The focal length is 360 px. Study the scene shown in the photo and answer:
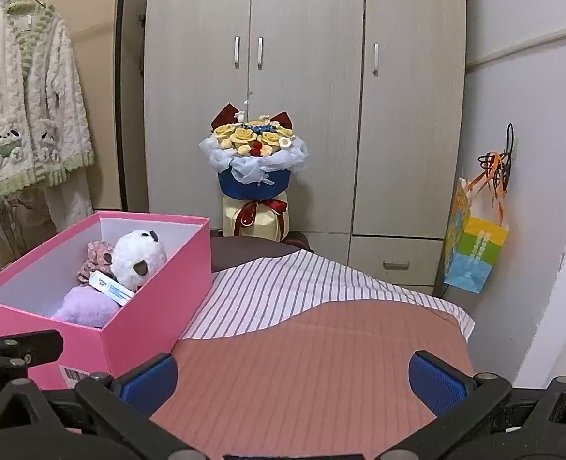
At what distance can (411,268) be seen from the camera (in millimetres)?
1248

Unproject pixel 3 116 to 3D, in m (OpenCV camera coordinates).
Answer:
(-0.840, -0.375, 0.808)

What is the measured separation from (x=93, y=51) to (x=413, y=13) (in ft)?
3.692

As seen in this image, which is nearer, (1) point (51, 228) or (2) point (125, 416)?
(2) point (125, 416)

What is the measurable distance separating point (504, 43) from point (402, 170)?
54.2 cm

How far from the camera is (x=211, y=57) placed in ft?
3.388

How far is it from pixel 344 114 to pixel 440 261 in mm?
628

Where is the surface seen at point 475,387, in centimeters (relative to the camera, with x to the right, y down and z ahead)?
(5.3, 4.2, 8.2)

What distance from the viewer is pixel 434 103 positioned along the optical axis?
1048 mm

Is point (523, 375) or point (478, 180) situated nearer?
point (523, 375)

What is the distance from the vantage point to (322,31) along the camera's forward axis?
39.04 inches

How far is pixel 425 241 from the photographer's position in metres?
1.210

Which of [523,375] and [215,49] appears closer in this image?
[523,375]

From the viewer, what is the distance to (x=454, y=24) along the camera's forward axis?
3.110 ft

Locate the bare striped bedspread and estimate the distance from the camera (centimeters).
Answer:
(312, 368), 38.1 centimeters

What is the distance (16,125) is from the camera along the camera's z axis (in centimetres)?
85.7

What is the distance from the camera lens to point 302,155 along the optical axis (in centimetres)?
91.4

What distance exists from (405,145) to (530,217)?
52.6 centimetres
